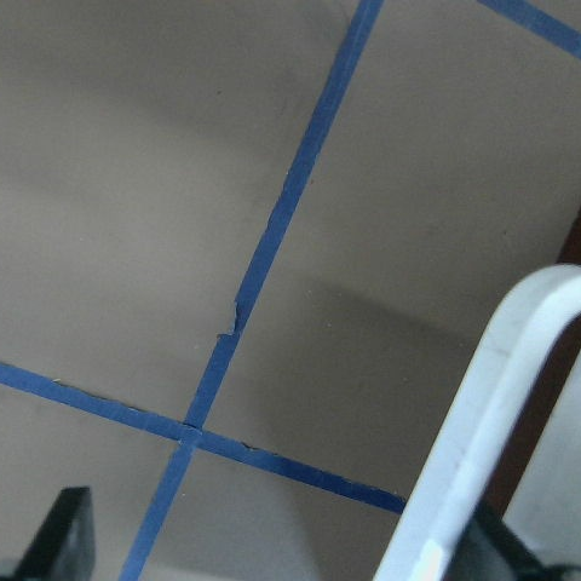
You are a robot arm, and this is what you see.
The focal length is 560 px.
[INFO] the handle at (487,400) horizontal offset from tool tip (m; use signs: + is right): 0.057
